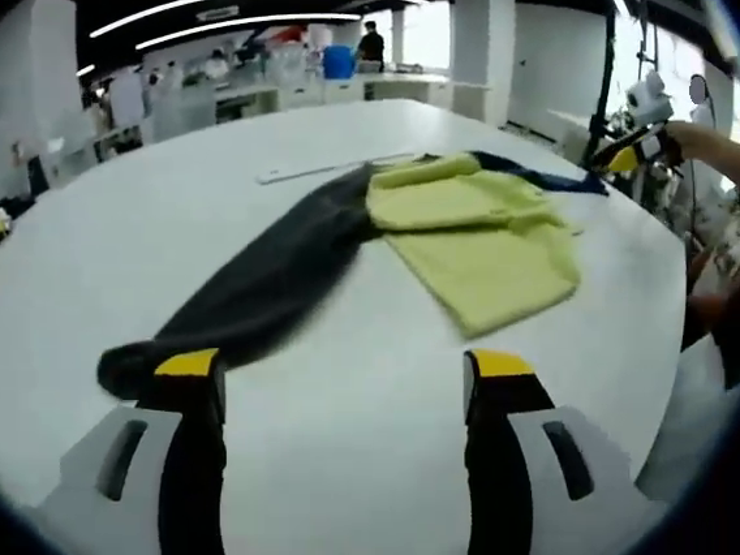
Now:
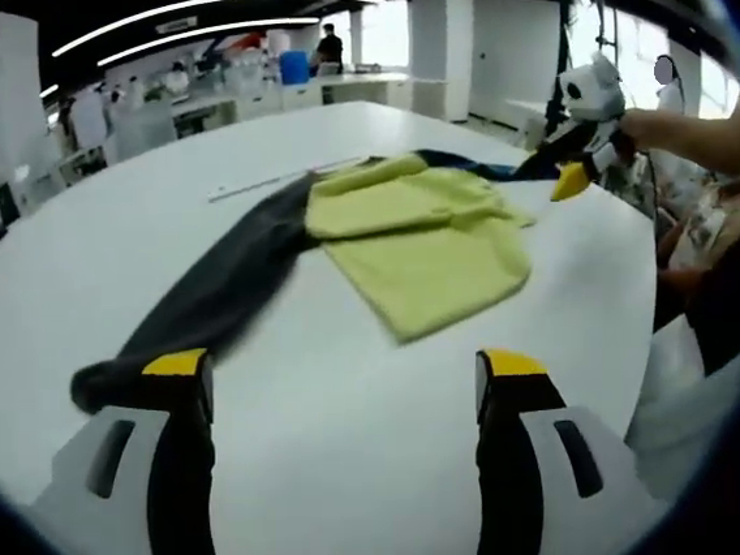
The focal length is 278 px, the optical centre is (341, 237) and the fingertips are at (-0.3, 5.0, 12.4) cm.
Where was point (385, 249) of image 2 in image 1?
[447, 245]
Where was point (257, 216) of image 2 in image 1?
[319, 200]
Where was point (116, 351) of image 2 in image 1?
[155, 331]
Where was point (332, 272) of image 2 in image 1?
[396, 264]
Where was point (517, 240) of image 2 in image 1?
[570, 247]
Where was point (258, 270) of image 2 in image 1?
[322, 254]
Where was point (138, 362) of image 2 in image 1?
[178, 347]
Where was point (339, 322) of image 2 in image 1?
[406, 314]
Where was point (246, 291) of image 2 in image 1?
[307, 276]
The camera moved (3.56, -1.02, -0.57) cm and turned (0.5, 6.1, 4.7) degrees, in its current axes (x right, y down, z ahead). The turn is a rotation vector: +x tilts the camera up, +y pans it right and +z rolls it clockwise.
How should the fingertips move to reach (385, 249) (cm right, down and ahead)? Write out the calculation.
In image 1: (447, 245)
Lens distortion: too large to triangulate
Estimated depth: about 28.9 cm
Right of the camera = (x - centre x) * depth / focal length = (385 - 341) * 28.9 / 278 = 4.6 cm
Down from the camera = (y - centre y) * depth / focal length = (249 - 237) * 28.9 / 278 = 1.2 cm
From the fingertips = (right, down, depth) - fingertips = (4.6, 1.2, 28.9) - (-0.3, 5.0, 12.4) = (4.9, -3.8, 16.5) cm
Between the fingers? no
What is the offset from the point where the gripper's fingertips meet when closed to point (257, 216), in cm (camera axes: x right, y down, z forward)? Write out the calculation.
In image 1: (319, 200)
Lens distortion: too large to triangulate
Estimated depth: about 34.5 cm
Right of the camera: about -10.9 cm
Down from the camera: about -2.6 cm
From the fingertips = (right, down, depth) - fingertips = (-10.9, -2.6, 34.5) - (-0.3, 5.0, 12.4) = (-10.6, -7.6, 22.1) cm
Between the fingers? no
